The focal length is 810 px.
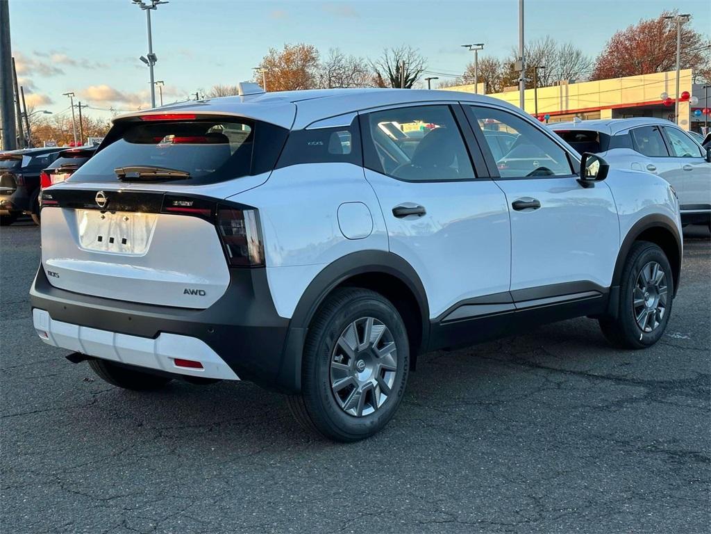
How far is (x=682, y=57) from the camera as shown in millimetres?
73625

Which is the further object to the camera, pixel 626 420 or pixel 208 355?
pixel 626 420

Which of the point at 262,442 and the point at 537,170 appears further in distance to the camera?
the point at 537,170

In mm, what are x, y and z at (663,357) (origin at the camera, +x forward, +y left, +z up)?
(5742, -2176, -640)

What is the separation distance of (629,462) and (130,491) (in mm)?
2289

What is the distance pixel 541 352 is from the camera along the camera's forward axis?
595 centimetres

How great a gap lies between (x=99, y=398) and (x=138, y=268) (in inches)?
56.3

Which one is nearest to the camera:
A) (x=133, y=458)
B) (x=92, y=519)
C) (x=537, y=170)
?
(x=92, y=519)

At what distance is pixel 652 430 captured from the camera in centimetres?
427

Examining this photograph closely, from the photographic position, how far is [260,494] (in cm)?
352

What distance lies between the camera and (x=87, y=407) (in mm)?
4734

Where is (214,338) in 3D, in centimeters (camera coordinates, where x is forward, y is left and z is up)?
(362, 63, -32)

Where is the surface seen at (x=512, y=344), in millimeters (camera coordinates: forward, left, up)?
(6184, -1197, -589)

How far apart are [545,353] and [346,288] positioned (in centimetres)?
243

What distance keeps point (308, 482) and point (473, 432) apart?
1.04 meters

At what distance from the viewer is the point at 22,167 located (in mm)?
15961

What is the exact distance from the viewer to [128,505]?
11.2 feet

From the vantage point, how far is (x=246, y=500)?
135 inches

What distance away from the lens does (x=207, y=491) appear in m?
3.54

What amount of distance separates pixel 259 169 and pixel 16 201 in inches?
536

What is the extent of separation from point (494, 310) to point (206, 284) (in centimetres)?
185

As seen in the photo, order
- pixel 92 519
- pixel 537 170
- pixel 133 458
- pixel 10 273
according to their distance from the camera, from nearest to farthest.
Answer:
pixel 92 519
pixel 133 458
pixel 537 170
pixel 10 273

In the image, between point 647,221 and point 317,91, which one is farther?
point 647,221
